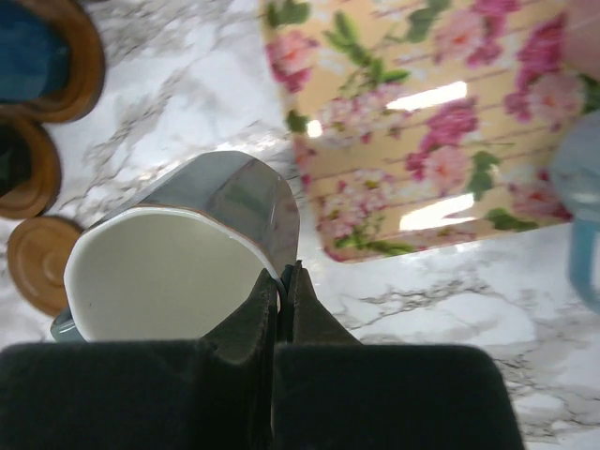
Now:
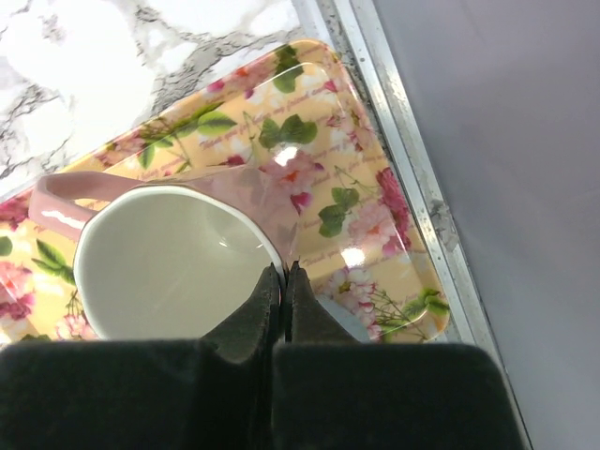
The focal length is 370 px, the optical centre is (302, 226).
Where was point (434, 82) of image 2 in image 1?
out of view
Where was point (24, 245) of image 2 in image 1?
[322, 14]
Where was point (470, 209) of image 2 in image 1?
out of view
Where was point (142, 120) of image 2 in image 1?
out of view
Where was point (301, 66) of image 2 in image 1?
out of view
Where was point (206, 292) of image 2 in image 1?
out of view
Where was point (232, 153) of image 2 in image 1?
out of view
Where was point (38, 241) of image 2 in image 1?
[338, 12]
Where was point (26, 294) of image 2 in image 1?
[304, 69]
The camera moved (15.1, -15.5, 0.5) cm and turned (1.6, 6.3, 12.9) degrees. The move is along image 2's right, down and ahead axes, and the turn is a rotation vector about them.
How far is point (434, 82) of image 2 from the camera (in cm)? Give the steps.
In image 1: out of view, so can't triangulate
Estimated depth ≈ 21.2 cm
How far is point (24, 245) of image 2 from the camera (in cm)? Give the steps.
In image 1: (322, 14)
Lens distortion: small
With the camera's turn undone = (322, 14) rotated by (-1.6, -6.3, -12.9) degrees = (235, 31)
Parallax in y = 31 - 245 = -214 px
Pixels from centre = 31 - 226 = -195 px
Depth = (focal length · move down - pixels from centre · move ahead) / parallax = (370 · (-15.5) - (-195) · 0.5) / (-214) = (-5735 - (-97.5)) / (-214) = -5637.5 / (-214) = 26.3 cm
